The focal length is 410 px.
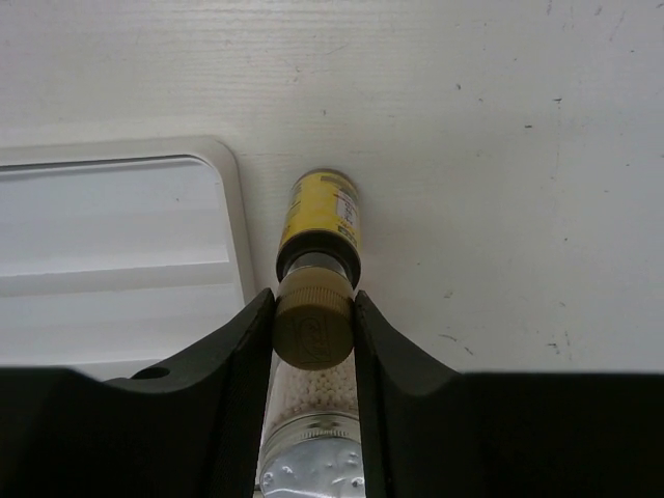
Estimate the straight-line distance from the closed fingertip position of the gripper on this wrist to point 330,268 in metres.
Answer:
0.015

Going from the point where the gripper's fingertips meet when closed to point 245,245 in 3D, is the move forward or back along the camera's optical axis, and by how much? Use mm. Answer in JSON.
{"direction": "forward", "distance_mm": 120}

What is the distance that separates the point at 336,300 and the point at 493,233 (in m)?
0.184

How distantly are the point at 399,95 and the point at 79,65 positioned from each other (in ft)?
0.619

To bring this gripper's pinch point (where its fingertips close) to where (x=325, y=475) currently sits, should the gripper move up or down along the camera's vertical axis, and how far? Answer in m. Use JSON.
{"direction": "down", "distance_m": 0.072}

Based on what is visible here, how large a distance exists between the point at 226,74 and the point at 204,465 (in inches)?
8.79

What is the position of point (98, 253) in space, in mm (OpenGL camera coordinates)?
(-160, 1, -276)

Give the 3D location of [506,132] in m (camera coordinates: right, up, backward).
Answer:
(0.109, 0.077, -0.253)

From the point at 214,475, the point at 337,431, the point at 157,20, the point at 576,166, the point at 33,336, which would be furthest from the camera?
the point at 33,336

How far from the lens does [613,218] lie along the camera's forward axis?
277 mm

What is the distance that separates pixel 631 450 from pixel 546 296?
0.305 meters

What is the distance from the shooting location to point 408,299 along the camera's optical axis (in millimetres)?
301

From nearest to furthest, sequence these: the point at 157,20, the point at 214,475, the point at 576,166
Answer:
1. the point at 214,475
2. the point at 157,20
3. the point at 576,166

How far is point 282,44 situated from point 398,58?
0.222ft

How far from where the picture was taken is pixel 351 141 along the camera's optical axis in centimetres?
25.4

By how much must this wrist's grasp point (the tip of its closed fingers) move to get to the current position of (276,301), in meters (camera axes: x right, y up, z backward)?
(-0.013, 0.000, 0.007)

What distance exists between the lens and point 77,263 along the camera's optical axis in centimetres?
27.9

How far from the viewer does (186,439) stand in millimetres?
61

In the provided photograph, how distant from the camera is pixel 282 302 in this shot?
13.6cm

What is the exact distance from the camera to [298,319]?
133 millimetres

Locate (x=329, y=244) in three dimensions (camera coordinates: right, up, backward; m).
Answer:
(-0.001, 0.005, -0.173)

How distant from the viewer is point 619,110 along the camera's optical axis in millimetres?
248

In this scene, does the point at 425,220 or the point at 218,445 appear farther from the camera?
the point at 425,220

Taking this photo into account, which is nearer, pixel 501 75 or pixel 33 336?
pixel 501 75

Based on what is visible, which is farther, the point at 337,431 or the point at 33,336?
the point at 33,336

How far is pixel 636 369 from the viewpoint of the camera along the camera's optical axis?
0.331m

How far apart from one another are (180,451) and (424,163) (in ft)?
0.766
